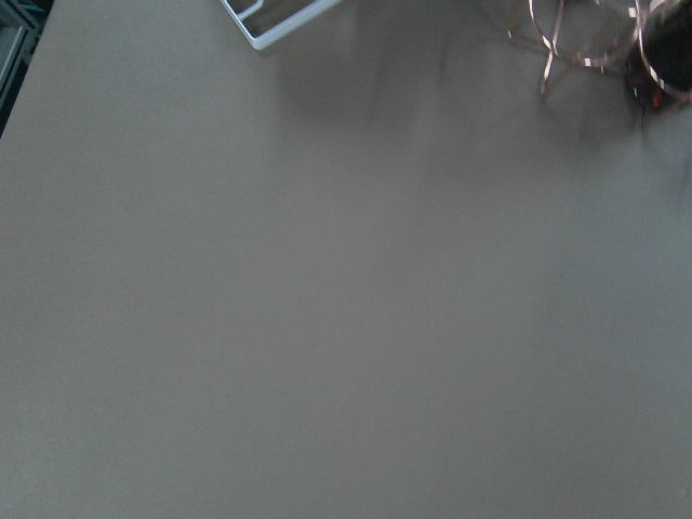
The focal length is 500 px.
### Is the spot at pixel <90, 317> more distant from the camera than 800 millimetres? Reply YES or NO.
NO

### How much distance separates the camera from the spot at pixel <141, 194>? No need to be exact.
about 414 millimetres

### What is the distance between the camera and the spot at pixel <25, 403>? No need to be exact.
about 383 millimetres

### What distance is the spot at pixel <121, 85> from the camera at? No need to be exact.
about 427 millimetres

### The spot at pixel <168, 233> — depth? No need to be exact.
about 410 millimetres

